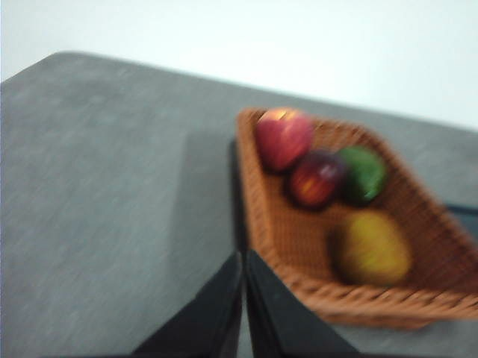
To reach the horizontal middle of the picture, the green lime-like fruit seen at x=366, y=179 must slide left.
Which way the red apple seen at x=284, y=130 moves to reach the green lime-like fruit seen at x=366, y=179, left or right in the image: right.
